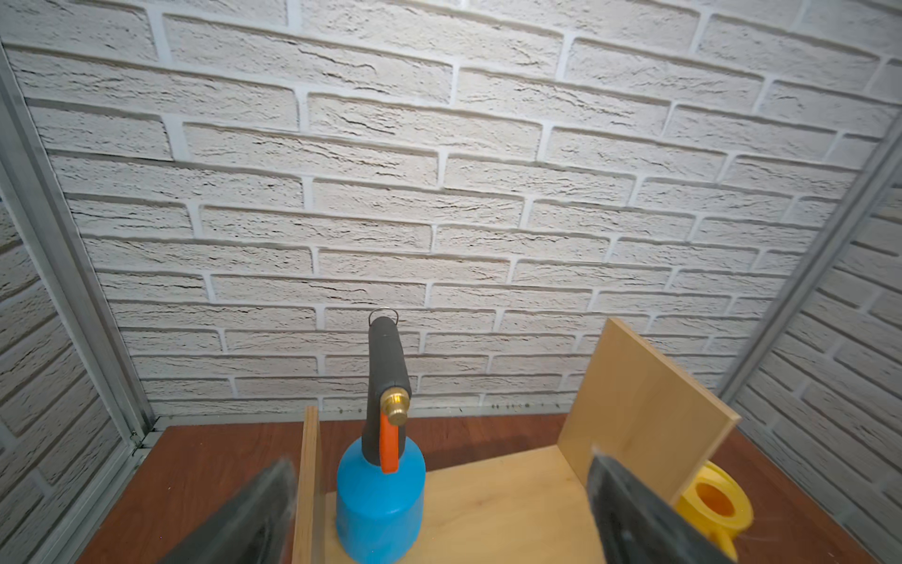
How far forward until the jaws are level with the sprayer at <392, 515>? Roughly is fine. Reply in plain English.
Still 11 cm.

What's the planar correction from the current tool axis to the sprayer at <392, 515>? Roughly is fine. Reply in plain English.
Adjust 5 cm left and 22 cm down.

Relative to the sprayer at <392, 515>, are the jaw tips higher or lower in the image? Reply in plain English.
In the image, the jaw tips appear higher than the sprayer at <392, 515>.

